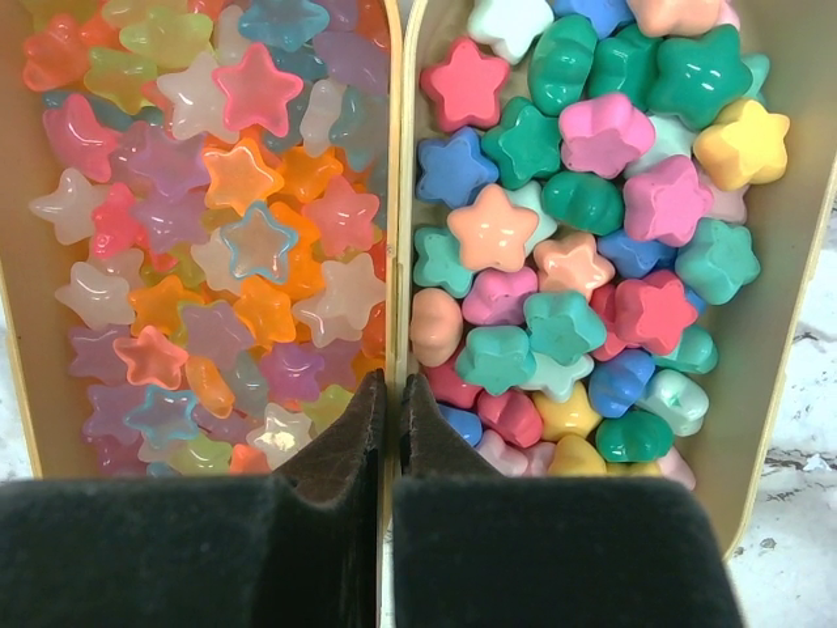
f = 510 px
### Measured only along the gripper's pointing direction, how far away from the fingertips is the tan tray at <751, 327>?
about 0.7 centimetres

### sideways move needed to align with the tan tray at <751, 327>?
right by 9.8 centimetres

